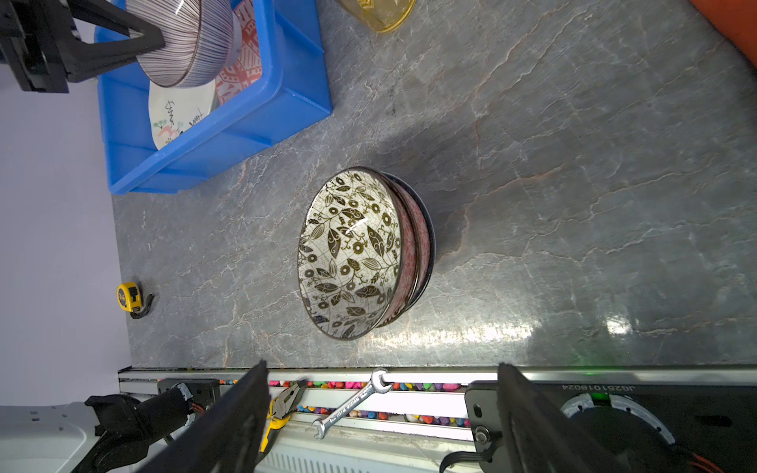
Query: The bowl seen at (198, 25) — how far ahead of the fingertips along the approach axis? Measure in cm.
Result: That'd be 25.6cm.
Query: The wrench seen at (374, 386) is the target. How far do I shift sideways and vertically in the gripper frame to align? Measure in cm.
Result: Shift 0.6cm to the left and 18.6cm down.
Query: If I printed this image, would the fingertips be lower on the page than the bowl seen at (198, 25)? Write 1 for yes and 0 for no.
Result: 1.
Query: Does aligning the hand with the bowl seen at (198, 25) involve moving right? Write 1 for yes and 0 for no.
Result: 0
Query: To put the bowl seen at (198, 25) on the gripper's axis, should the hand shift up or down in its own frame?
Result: Shift up.
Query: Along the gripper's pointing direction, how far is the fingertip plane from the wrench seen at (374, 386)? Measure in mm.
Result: Estimated 123mm.
